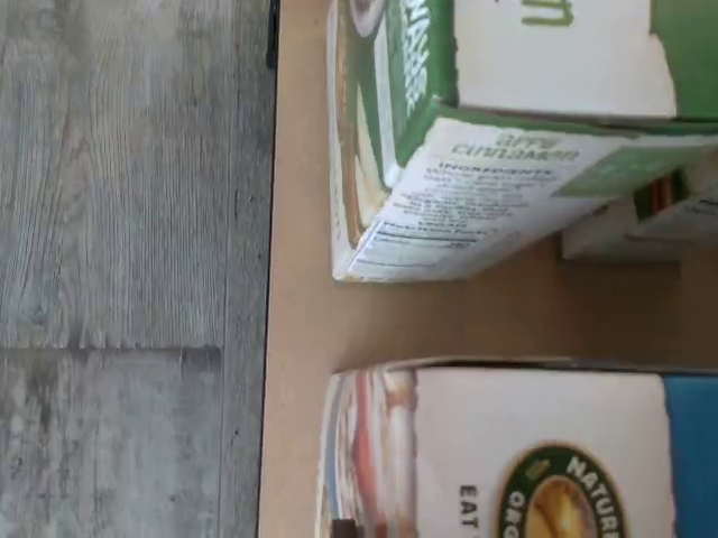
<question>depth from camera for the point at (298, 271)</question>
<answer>It's about 31.5 centimeters away.</answer>
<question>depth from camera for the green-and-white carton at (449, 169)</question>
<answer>It's about 14.7 centimeters away.</answer>
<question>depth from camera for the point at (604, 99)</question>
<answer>It's about 12.2 centimeters away.</answer>
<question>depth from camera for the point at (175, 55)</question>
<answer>It's about 40.9 centimeters away.</answer>
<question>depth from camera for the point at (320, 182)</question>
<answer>It's about 32.3 centimeters away.</answer>
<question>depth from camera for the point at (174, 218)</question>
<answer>It's about 39.2 centimeters away.</answer>
